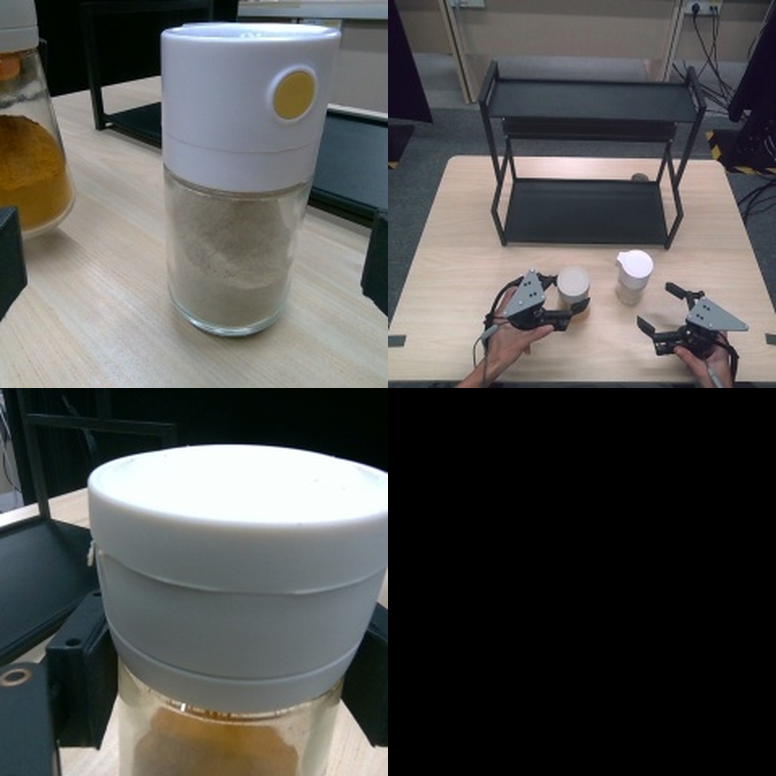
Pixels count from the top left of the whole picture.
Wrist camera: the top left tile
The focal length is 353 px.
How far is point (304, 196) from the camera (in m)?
0.14
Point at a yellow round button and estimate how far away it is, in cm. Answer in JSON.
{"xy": [294, 96], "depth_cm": 11.0}
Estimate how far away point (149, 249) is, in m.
0.24
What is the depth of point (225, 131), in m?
0.12
